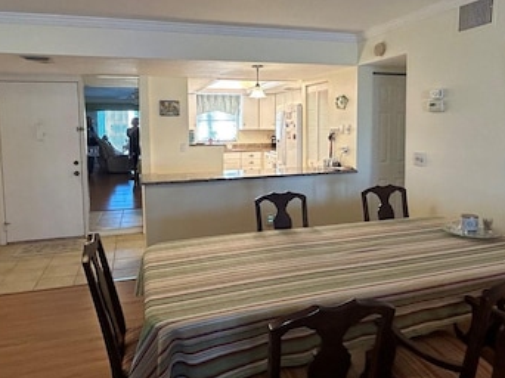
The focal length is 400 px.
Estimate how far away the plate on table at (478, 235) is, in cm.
241.4
